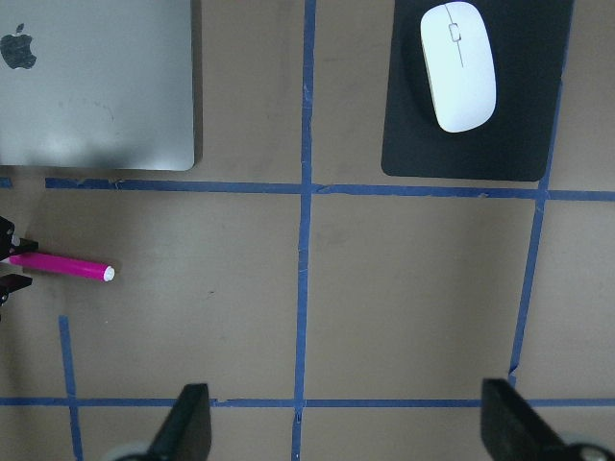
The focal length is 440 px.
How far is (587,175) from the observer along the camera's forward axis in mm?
445

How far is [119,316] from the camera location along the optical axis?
1.510 ft

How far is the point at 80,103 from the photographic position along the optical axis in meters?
0.40

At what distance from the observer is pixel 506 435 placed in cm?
12.7

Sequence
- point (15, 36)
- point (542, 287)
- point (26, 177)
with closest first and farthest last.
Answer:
1. point (15, 36)
2. point (26, 177)
3. point (542, 287)

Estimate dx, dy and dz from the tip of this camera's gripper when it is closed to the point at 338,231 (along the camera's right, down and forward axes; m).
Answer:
(0.015, -0.056, 0.288)

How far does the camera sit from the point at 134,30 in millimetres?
389

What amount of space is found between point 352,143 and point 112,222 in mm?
246

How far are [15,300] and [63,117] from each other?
196mm

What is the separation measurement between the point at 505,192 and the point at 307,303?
9.08 inches

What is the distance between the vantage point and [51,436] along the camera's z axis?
49.1 centimetres

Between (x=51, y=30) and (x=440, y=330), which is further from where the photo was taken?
(x=440, y=330)

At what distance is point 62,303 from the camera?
1.490 ft

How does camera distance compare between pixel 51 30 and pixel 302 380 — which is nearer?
pixel 51 30

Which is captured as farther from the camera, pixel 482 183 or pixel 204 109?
pixel 482 183

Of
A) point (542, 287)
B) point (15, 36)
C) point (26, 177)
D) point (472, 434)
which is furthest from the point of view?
point (472, 434)

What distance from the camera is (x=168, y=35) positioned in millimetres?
392

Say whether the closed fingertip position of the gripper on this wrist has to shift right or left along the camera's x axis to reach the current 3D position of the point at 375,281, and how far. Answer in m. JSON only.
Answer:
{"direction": "right", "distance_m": 0.054}

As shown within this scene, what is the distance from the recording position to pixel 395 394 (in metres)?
0.50

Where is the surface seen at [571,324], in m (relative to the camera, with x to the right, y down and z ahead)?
(0.282, 0.106, 0.484)

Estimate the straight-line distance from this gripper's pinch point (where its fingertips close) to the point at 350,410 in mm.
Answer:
370

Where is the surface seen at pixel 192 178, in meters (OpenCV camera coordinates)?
(-0.116, -0.048, 0.429)

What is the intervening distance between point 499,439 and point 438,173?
13.12 inches

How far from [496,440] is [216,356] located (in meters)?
0.38

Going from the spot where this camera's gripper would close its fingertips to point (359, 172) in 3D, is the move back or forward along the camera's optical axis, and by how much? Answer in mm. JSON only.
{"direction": "forward", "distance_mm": 274}

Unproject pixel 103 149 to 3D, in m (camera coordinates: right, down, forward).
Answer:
(-0.195, -0.073, 0.412)

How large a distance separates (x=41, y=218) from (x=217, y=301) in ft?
0.62
